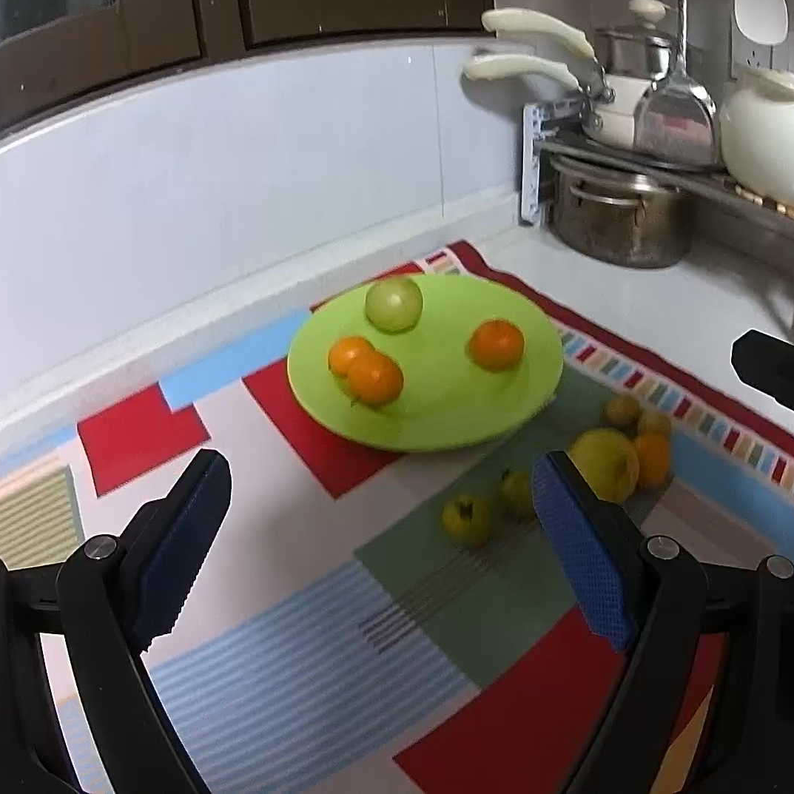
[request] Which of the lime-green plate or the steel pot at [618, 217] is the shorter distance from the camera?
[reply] the lime-green plate
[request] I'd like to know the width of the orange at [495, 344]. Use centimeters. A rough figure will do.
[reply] 4 centimeters
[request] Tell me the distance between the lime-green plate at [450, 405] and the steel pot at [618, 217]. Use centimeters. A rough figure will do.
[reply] 30 centimeters
